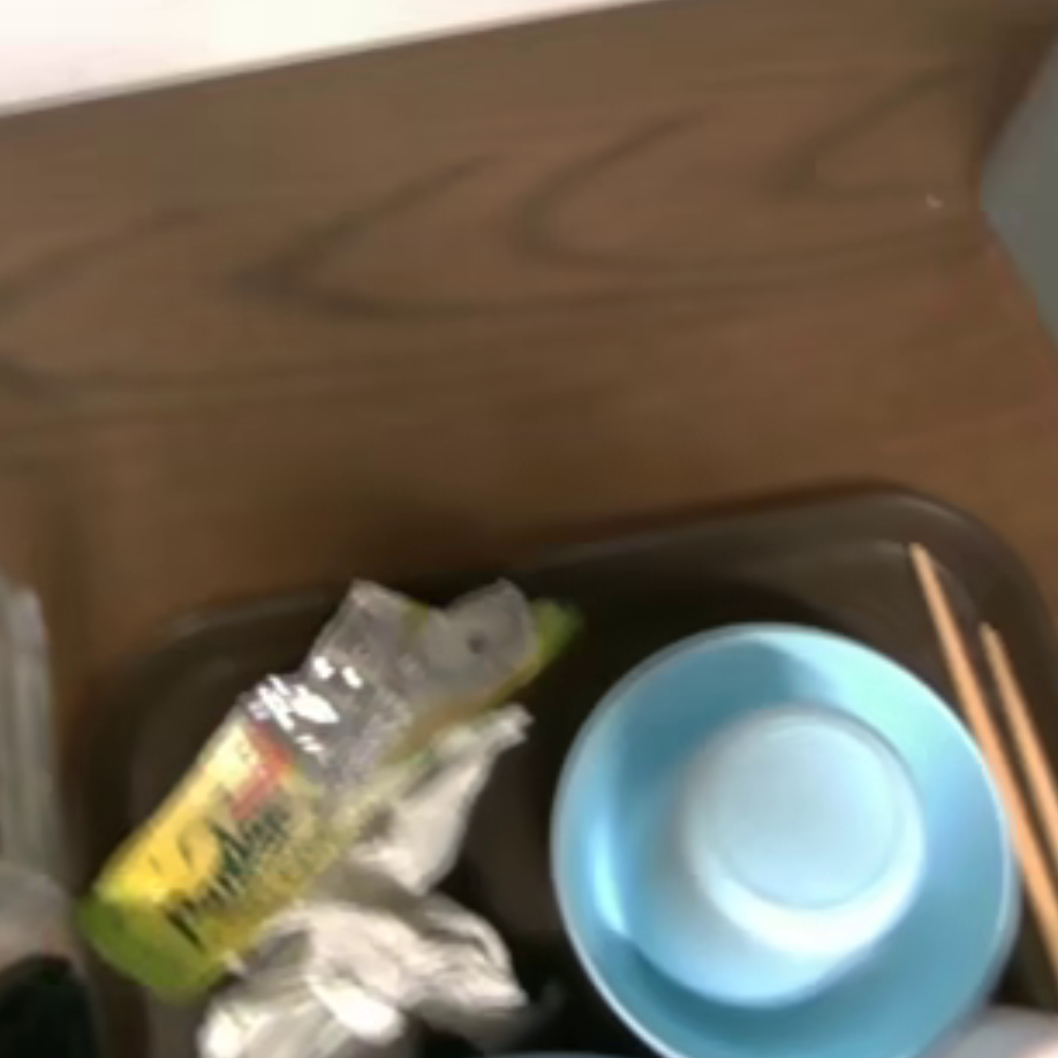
Suppose the arm on whichever side of the frame is closer handles the brown serving tray @ (807, 561). Is that the left-side arm?
no
If the brown serving tray @ (807, 561) had to be moved to sit on the centre marker, should it go left or right?
left
If I add a logo on one half, which half keeps it off the small light-blue bowl @ (821, 1049), left or right?
left
